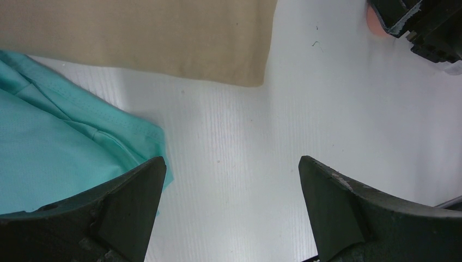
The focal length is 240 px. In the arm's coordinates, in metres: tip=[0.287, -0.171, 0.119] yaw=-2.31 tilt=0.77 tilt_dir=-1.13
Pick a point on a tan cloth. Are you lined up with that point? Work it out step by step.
Tan cloth: pixel (198, 39)
Going straight down, the gripper lands at: (197, 132)
Gap right in the image ≈ 0.001 m
Gap up in the image ≈ 0.090 m
Image right, in the arm's axes = (cos(yaw), sin(yaw)) = (cos(-2.31), sin(-2.31)) = (-0.674, -0.739)
Image up, in the arm's axes = (-sin(yaw), cos(yaw)) = (0.739, -0.674)
Move = gap right × image right + gap up × image up = 0.001 × (-0.674, -0.739) + 0.090 × (0.739, -0.674) = (0.066, -0.061) m
New position = tip + move = (0.287, -0.171) + (0.066, -0.061) = (0.353, -0.232) m
Length of the move = √(0.066² + (-0.061)²) = 0.090 m
Lined up (within 0.02 m)? 0.090 ≥ 0.02, so no
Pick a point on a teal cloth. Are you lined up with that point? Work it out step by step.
Teal cloth: pixel (74, 142)
Going straight down, the gripper lands at: (197, 132)
Gap right in the image ≈ -0.107 m
Gap up in the image ≈ 0.004 m
Image right, in the arm's axes = (cos(yaw), sin(yaw)) = (cos(-2.31), sin(-2.31)) = (-0.674, -0.739)
Image up, in the arm's axes = (-sin(yaw), cos(yaw)) = (0.739, -0.674)
Move = gap right × image right + gap up × image up = -0.107 × (-0.674, -0.739) + 0.004 × (0.739, -0.674) = (0.075, 0.076) m
New position = tip + move = (0.287, -0.171) + (0.075, 0.076) = (0.362, -0.095) m
Length of the move = √(0.075² + 0.076²) = 0.107 m
Lined up (within 0.02 m)? 0.107 ≥ 0.02, so no
